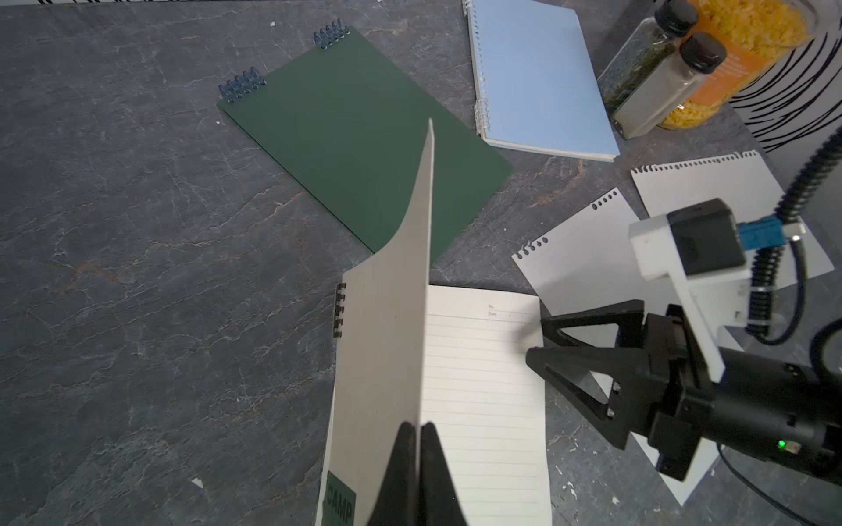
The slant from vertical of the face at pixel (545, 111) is 89 degrees.
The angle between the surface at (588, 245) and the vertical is 90 degrees.
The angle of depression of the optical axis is 66 degrees.
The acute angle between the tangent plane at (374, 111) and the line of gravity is 90 degrees.
